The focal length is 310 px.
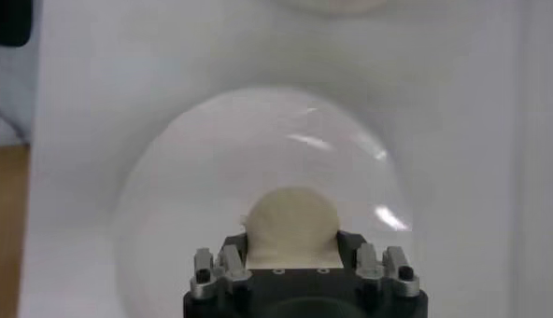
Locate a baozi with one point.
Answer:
(293, 228)

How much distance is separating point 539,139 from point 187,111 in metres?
0.469

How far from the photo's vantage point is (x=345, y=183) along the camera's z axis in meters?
0.356

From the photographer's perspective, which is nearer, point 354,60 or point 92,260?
point 92,260

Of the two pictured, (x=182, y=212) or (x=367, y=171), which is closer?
(x=182, y=212)

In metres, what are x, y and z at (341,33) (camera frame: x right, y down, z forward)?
(0.078, -0.151, 0.373)

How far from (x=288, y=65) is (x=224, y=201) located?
16.8 centimetres

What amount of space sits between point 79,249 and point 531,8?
646 mm

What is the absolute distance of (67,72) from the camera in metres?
0.296

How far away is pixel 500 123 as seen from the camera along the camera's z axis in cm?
42.8

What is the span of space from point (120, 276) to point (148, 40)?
0.232m

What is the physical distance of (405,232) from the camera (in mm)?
357

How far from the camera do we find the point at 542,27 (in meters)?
0.434

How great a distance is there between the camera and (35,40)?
0.714 m

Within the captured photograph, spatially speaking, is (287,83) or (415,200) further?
(415,200)

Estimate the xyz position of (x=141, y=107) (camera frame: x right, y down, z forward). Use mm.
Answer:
(-135, -51, 311)

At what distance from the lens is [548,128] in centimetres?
42.3

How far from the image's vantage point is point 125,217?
0.285 meters
